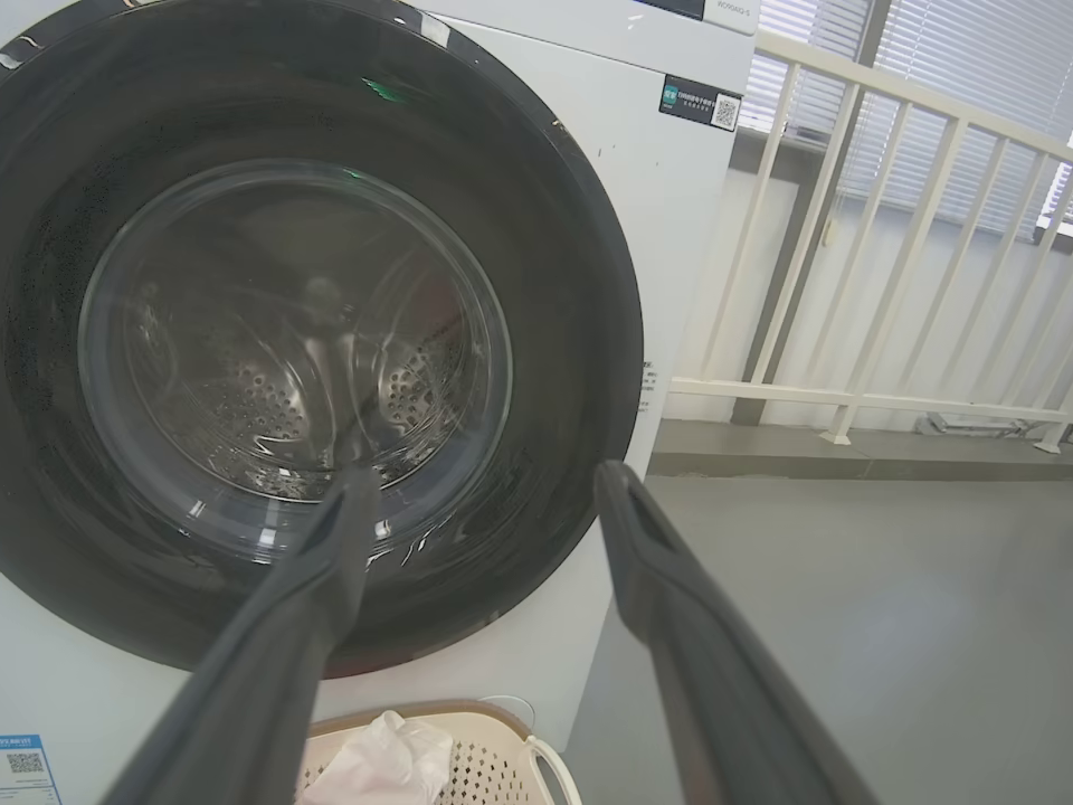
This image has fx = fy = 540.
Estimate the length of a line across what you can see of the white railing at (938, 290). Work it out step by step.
Real span ≈ 84.5 cm
Edges: (902, 410), (992, 114)
Span in the image = sqrt((992 - 902)^2 + (410 - 114)^2) = 309 px
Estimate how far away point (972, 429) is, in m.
1.885
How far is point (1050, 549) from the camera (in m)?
1.502
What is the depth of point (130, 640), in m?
0.413
